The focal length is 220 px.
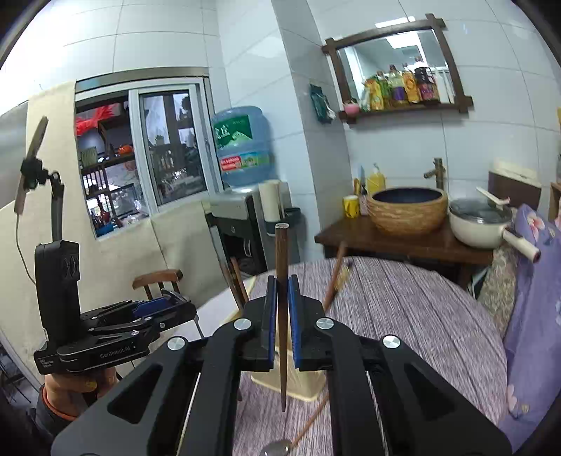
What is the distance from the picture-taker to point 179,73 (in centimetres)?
87.8

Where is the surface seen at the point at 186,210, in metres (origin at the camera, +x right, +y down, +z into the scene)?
(-0.489, -0.081, 1.034)

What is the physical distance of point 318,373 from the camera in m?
0.271

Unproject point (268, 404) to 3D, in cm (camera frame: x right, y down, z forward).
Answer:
(-2.1, 30.0, 27.1)

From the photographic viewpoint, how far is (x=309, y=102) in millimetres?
911

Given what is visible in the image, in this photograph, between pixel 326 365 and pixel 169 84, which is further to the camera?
pixel 169 84

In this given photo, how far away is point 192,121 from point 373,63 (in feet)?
3.537

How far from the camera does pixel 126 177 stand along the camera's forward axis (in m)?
0.920

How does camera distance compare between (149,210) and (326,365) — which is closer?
(326,365)

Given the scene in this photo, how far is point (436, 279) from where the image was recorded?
47.1 centimetres

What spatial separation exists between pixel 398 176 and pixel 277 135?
67.4cm

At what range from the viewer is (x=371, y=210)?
83.3 centimetres

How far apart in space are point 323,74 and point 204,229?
1.095 meters

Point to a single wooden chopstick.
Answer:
[281, 281]

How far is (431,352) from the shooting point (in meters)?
0.281

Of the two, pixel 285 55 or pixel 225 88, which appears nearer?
pixel 285 55

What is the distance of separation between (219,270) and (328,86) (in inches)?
48.49

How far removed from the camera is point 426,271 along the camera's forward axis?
0.517 metres
